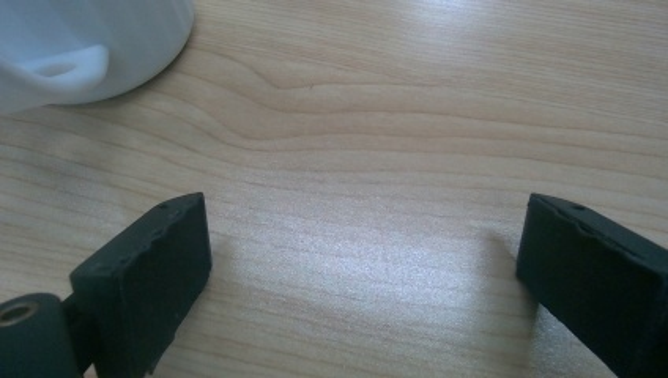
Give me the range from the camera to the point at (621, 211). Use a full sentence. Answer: The point at (621, 211) lies at roughly 10.8 cm from the camera.
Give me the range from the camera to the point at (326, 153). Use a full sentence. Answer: The point at (326, 153) lies at roughly 11.8 cm from the camera.
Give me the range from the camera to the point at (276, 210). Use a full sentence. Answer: The point at (276, 210) lies at roughly 10.9 cm from the camera.
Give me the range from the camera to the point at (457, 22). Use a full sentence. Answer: The point at (457, 22) lies at roughly 14.7 cm from the camera.
